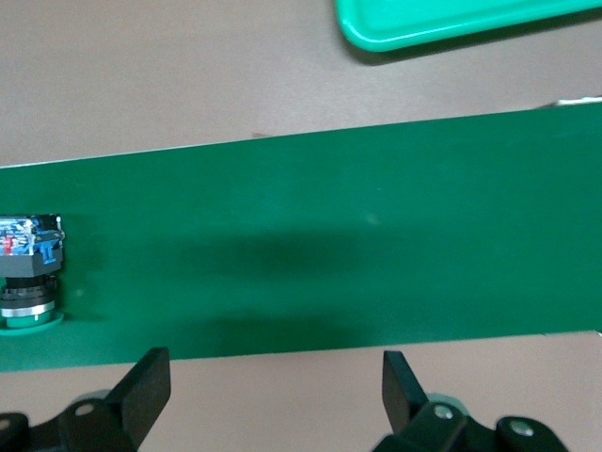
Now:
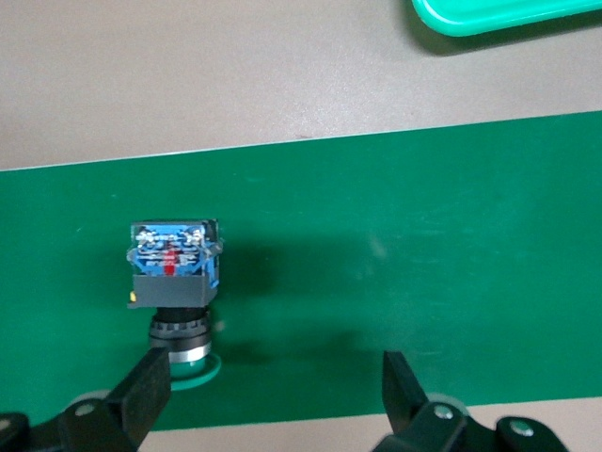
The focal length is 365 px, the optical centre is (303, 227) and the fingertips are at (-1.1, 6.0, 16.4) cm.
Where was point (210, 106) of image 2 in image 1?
[183, 110]
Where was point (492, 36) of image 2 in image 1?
[412, 49]
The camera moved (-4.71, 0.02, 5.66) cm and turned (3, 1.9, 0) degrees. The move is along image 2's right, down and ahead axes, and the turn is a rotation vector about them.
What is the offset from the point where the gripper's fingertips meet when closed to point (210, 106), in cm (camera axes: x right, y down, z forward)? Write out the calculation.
Same point in image 1: (183, 110)
Lens distortion: small
Corrected for the turn = (183, 110) rotated by (-3, -1.9, 0) degrees = (171, 130)
Disparity in x = 171 - 210 = -39 px
Pixels from centre = 171 - 303 = -132 px
Depth = (focal length · move right - pixels from centre · move ahead) / disparity = (365 · (-4.71) - (-132) · 5.66) / (-39) = (-1719.15 - (-747.12)) / (-39) = -972.03 / (-39) = 24.9 cm
Right of the camera = (x - centre x) · depth / focal length = (210 - 303) · 24.9 / 365 = -6.3 cm
Down from the camera = (y - centre y) · depth / focal length = (106 - 227) · 24.9 / 365 = -8.3 cm
Offset = (right, down, depth) - fingertips = (-6.3, -8.3, 24.9) - (-1.1, 6.0, 16.4) = (-5.2, -14.3, 8.5) cm
If I closed now, would that point be between the fingertips? no
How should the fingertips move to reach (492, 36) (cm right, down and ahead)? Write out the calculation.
Same point in image 1: (412, 49)
Lens distortion: small
Corrected for the turn = (412, 49) rotated by (-3, -1.9, 0) degrees = (397, 74)
Disparity in x = 397 - 492 = -95 px
Pixels from centre = 397 - 303 = 94 px
Depth = (focal length · move right - pixels from centre · move ahead) / disparity = (365 · (-4.71) - 94 · 5.66) / (-95) = (-1719.15 - 532.04) / (-95) = -2251.19 / (-95) = 23.7 cm
Right of the camera ≈ 12.4 cm
Down from the camera ≈ -12.6 cm
Offset = (right, down, depth) - fingertips = (12.4, -12.6, 23.7) - (-1.1, 6.0, 16.4) = (13.5, -18.6, 7.3) cm
If I closed now, would that point be between the fingertips? no
